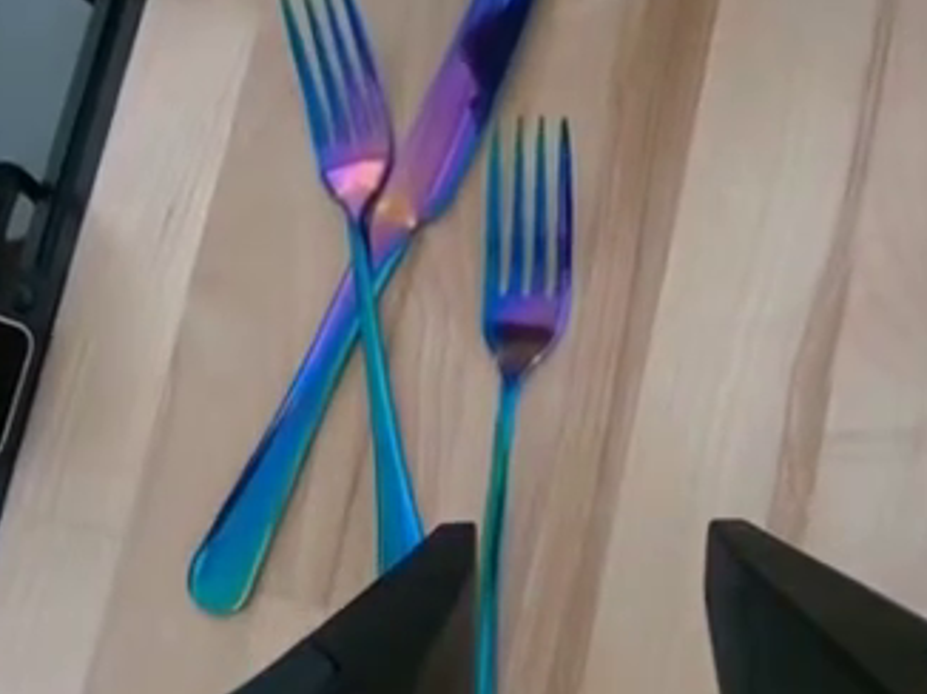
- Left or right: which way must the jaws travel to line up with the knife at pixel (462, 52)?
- I'd say left.
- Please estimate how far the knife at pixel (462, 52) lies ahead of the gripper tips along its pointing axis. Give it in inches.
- 7.6 inches along the approach axis.
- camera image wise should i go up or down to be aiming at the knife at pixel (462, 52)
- Move the hand up.
